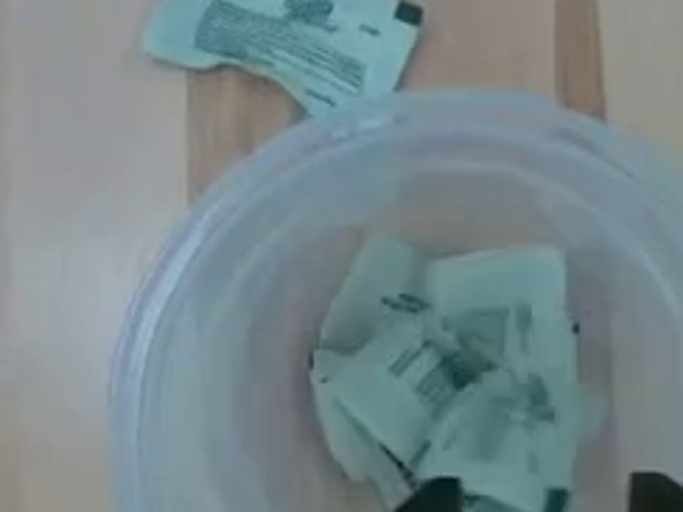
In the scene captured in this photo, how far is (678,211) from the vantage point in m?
0.145

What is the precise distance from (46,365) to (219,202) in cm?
10.7

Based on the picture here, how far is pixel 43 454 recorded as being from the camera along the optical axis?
0.236 metres

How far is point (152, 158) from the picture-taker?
9.35 inches

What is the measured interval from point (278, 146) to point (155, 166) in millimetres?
92

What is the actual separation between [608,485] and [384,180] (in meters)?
0.111

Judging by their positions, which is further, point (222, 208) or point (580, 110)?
point (580, 110)

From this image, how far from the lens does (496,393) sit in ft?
0.630

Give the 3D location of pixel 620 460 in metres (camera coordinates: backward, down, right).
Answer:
(-0.220, 0.052, 0.071)

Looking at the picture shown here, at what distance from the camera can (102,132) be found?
0.784ft

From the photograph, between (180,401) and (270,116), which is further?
(270,116)

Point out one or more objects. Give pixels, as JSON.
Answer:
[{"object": "bin", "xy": [200, 407]}]

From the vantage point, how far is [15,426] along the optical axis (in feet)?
0.777

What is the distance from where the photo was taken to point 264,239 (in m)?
0.160

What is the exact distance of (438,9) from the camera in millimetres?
234

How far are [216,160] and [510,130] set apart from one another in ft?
0.344

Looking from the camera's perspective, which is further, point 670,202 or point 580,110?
point 580,110

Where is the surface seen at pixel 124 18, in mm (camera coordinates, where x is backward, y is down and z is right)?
(-240, -58, -52)
